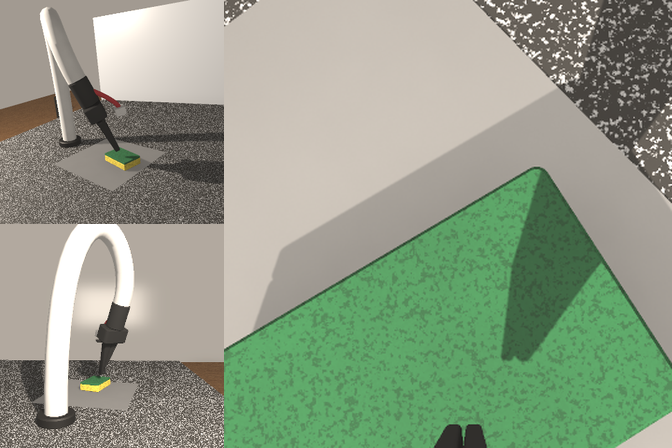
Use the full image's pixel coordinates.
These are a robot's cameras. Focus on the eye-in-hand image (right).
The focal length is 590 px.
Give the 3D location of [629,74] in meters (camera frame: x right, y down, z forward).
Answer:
(0.056, -0.046, 0.177)

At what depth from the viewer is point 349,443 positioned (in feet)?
0.46

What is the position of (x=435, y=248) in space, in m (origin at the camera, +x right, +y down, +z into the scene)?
(-0.003, 0.006, 0.146)

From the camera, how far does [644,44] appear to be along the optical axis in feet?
0.58

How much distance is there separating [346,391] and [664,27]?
0.14 metres

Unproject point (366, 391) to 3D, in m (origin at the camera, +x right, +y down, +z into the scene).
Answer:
(-0.019, 0.039, 0.141)

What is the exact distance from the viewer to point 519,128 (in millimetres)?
178

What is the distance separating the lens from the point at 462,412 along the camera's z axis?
13.6 cm

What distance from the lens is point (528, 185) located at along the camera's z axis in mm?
146

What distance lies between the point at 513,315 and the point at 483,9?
4.09 inches

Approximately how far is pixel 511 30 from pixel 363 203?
7.1 centimetres

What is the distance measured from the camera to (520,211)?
14.5 cm

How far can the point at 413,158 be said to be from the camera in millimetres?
181

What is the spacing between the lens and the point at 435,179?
17.9 cm

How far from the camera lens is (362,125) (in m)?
0.19
